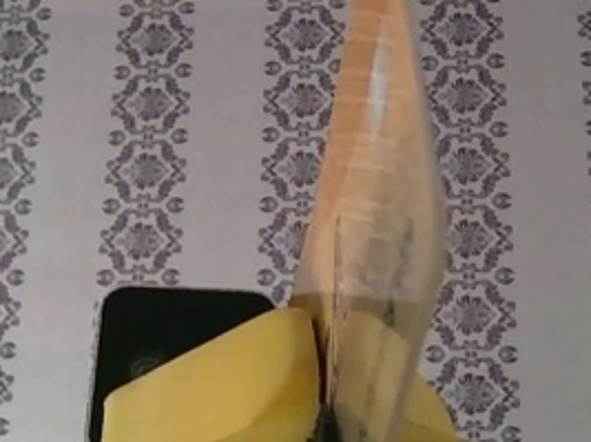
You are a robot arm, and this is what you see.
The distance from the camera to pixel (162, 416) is 4.6 inches.
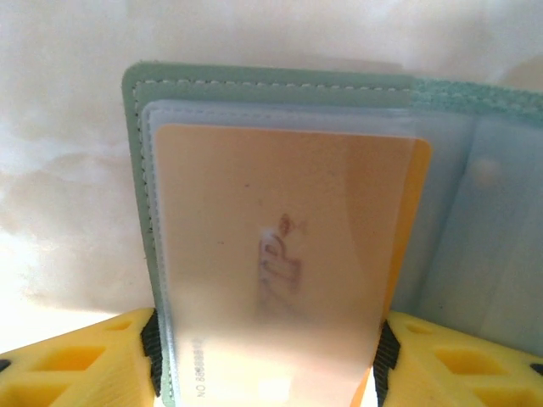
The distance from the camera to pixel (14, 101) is 3.0 inches.
